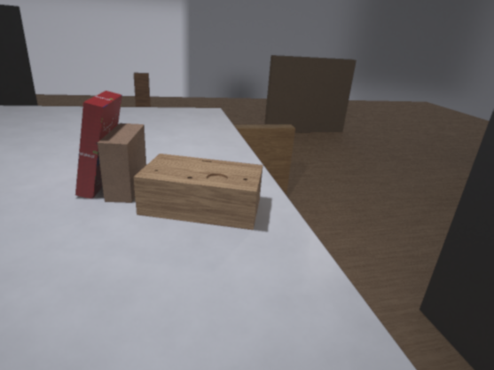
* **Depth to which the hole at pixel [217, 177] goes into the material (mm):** 4 millimetres
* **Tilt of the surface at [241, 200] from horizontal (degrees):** 90°
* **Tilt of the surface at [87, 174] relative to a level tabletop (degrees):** 90°
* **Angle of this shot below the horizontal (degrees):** 25°
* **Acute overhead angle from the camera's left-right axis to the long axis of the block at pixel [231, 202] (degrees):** 7°
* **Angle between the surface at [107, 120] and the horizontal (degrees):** 78°
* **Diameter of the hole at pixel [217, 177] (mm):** 34 millimetres
